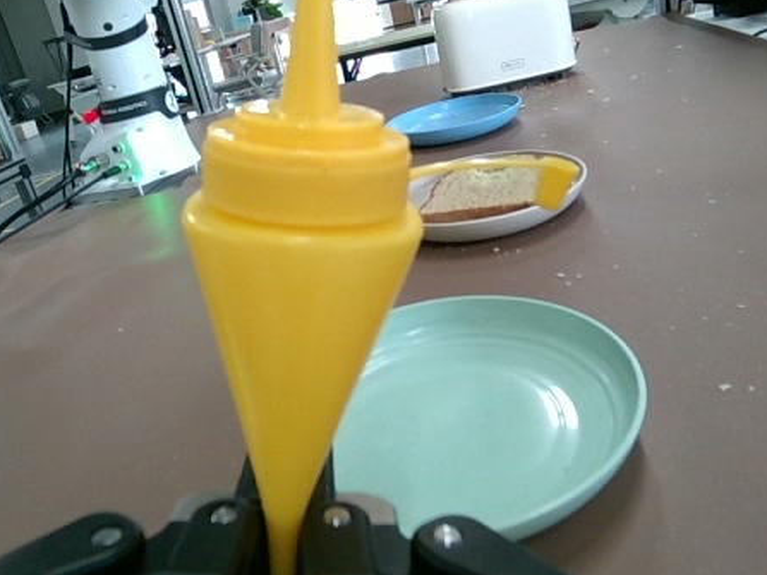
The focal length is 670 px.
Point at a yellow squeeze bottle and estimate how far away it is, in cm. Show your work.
Location: (301, 222)
Edge pixels: (193, 258), (382, 318)
Size in pixels = √((382 − 193)² + (318 − 258)²) = 198 px
Actual size ≈ 3.4 cm
Distance from the camera = focal length × actual size ÷ size in pixels = 670 × 3.4 ÷ 198 = 11.5 cm
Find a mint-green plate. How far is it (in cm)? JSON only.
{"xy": [496, 411], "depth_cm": 35.0}
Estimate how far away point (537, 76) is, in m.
1.15
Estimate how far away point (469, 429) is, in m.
0.34
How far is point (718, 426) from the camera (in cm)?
30.8
